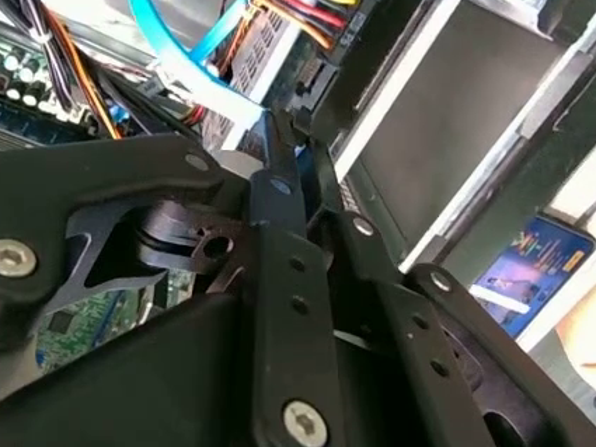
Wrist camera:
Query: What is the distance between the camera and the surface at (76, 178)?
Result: Roughly 3.4 inches from the viewpoint.
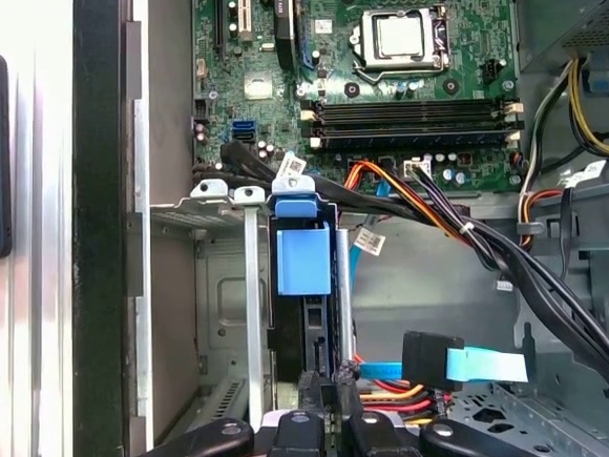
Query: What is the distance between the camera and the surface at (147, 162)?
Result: Roughly 6.2 inches from the viewpoint.
